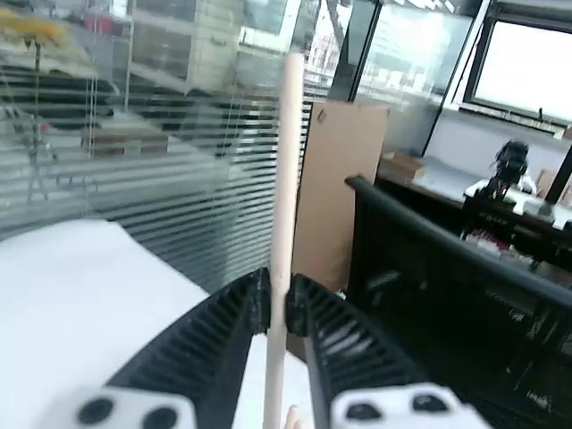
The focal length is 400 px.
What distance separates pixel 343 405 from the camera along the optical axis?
73 mm

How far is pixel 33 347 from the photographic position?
43.6cm

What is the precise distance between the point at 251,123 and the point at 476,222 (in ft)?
2.417

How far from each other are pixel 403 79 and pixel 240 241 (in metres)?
0.941

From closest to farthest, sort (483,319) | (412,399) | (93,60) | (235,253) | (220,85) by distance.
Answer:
1. (412,399)
2. (483,319)
3. (93,60)
4. (220,85)
5. (235,253)

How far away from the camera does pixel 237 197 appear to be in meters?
1.098

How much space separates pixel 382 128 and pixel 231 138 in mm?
613

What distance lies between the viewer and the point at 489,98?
1.952m

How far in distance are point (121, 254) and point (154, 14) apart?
1.481 ft

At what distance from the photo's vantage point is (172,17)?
0.784 meters

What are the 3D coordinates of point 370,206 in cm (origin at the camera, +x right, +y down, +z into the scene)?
(11.7, -1.2, 62.0)

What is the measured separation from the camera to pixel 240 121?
3.335ft

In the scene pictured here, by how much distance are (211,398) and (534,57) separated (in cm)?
219.8

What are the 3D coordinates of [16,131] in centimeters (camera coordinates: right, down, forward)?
(-44.2, -13.2, 64.1)

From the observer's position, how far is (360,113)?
1274mm

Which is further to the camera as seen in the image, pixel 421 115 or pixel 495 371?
pixel 421 115

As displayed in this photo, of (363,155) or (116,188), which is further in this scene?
(363,155)

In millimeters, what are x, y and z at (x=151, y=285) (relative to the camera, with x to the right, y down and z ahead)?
(-206, 102, 581)

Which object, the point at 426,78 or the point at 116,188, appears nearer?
the point at 116,188

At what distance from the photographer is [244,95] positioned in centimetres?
99.8

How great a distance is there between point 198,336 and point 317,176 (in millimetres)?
1112

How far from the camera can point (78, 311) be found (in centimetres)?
50.0

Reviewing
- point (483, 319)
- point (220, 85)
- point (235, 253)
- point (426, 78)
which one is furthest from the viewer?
point (426, 78)
